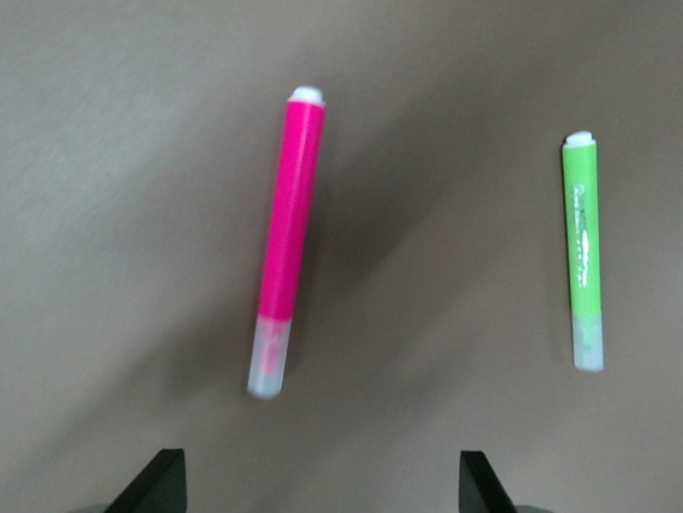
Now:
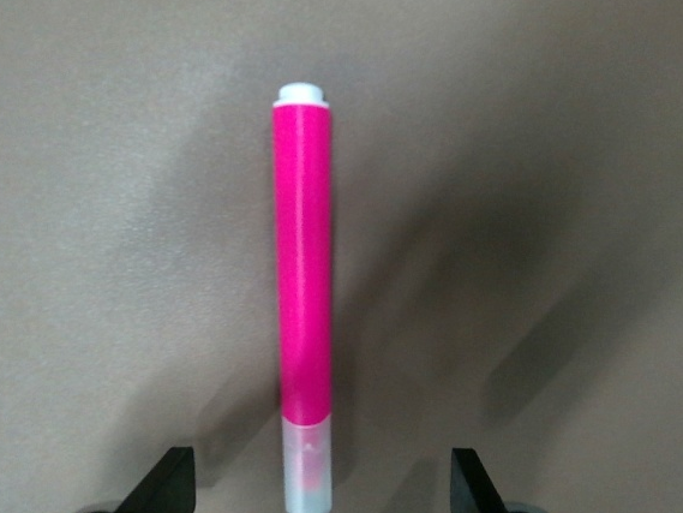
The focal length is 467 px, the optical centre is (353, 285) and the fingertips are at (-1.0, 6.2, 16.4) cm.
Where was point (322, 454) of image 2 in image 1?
[282, 348]
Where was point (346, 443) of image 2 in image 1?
[295, 352]
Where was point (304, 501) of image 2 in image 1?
[264, 378]
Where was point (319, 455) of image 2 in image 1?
[280, 348]
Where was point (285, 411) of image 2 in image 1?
[261, 310]
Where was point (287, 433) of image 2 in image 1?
[260, 326]
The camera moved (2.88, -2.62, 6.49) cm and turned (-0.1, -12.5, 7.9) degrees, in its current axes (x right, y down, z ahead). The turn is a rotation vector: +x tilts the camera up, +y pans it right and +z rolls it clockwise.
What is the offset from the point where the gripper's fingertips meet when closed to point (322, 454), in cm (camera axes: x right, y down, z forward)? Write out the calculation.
In image 1: (282, 348)
Lens distortion: small
With the camera's turn undone = (282, 348) rotated by (0.1, 12.5, -7.9) degrees = (393, 349)
Parallax in y = 349 − 454 = -105 px
Pixels from centre = 349 − 285 = 64 px
Depth = (focal length × move down − pixels from centre × move ahead) ÷ parallax = (467 × (-2.62) − 64 × 6.49) ÷ (-105) = (-1223.54 − 415.36) ÷ (-105) = -1638.9 ÷ (-105) = 15.6 cm
Right of the camera = (x − centre x) × depth ÷ focal length = (322 − 353) × 15.6 ÷ 467 = -1.0 cm
Down from the camera = (y − centre y) × depth ÷ focal length = (454 − 285) × 15.6 ÷ 467 = 5.6 cm
Offset = (right, down, depth) − fingertips = (-1.0, 5.6, 15.6) − (-1.0, 6.2, 16.4) = (0.0, -0.6, -0.8) cm
Is that point where the fingertips would close? yes
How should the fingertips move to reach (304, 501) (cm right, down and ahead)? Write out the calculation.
In image 1: (264, 378)
Lens distortion: small
With the camera's turn undone = (264, 378) rotated by (0.1, 12.5, -7.9) degrees = (380, 380)
Parallax in y = 380 − 501 = -121 px
Pixels from centre = 380 − 285 = 95 px
Depth = (focal length × move down − pixels from centre × move ahead) ÷ parallax = (467 × (-2.62) − 95 × 6.49) ÷ (-121) = (-1223.54 − 616.55) ÷ (-121) = -1840.09 ÷ (-121) = 15.2 cm
Right of the camera = (x − centre x) × depth ÷ focal length = (304 − 353) × 15.2 ÷ 467 = -1.6 cm
Down from the camera = (y − centre y) × depth ÷ focal length = (501 − 285) × 15.2 ÷ 467 = 7.0 cm
Offset = (right, down, depth) − fingertips = (-1.6, 7.0, 15.2) − (-1.0, 6.2, 16.4) = (-0.6, 0.8, -1.2) cm
Is that point where the fingertips would close? yes
